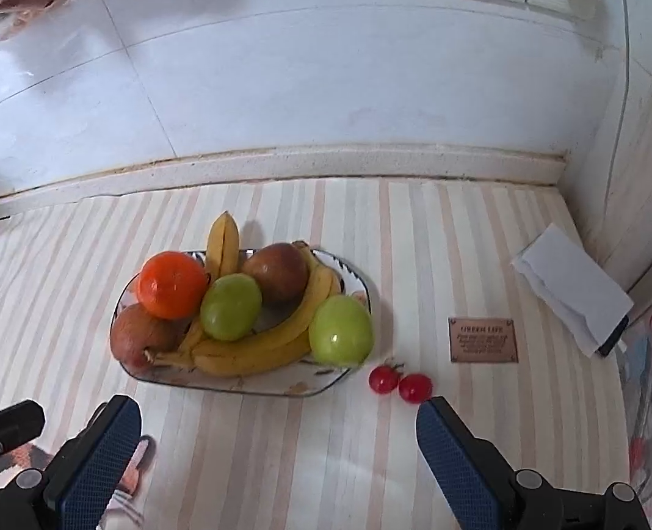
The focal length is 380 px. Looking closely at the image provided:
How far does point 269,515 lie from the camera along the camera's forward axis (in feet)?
0.894

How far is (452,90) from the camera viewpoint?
15.56 inches

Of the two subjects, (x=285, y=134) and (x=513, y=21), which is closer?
(x=513, y=21)

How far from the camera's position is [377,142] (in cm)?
47.3

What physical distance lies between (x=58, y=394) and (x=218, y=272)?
0.833 feet

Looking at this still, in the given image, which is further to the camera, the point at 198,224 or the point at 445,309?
the point at 198,224

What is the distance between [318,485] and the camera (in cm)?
28.8

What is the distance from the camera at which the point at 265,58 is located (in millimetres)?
375

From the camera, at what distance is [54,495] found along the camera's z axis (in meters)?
0.053

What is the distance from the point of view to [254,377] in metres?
0.336

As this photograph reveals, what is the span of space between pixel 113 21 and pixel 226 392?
0.424 metres

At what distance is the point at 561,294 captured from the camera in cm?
35.9

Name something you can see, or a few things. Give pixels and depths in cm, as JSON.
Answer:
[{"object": "plate", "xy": [280, 386], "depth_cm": 32.4}]

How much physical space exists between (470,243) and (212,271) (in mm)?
294

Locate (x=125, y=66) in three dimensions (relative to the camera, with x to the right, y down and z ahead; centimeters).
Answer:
(-23.3, -25.0, 36.7)

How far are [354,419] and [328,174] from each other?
32.0 cm

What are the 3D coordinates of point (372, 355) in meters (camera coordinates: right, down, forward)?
(0.046, 0.087, 0.357)

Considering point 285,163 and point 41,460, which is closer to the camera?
point 41,460
